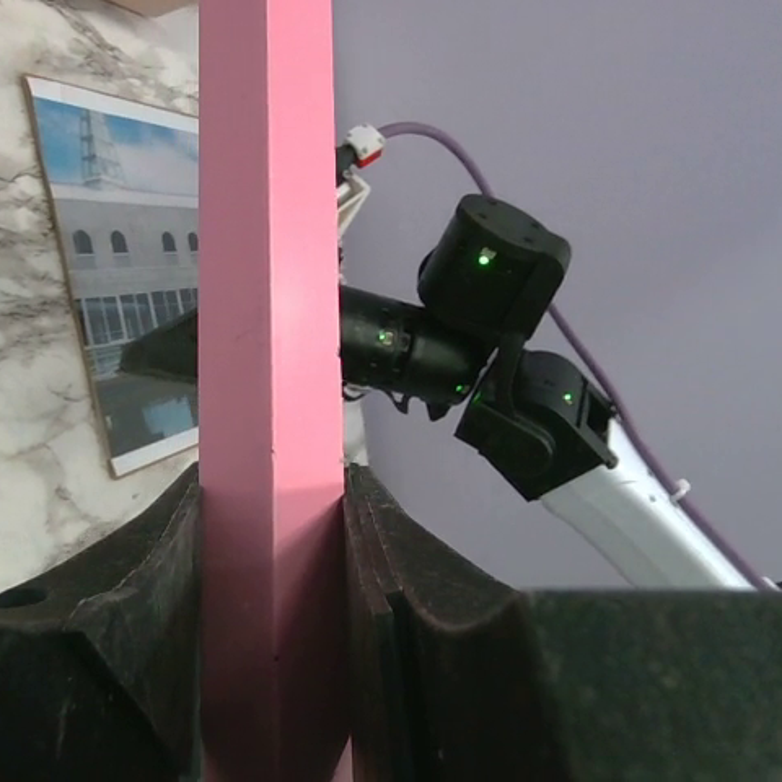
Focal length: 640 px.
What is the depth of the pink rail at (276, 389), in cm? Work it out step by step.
Physical size ~ 2.7 cm
Endpoints: (201, 391), (341, 389)
Size in the image = sqrt((341 - 201)**2 + (391 - 389)**2) = 140 px
Distance = focal length * physical size / size in the image = 640 * 2.7 / 140 = 12.3 cm
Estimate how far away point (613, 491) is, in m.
0.373
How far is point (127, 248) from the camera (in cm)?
52.4
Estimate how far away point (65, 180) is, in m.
0.477
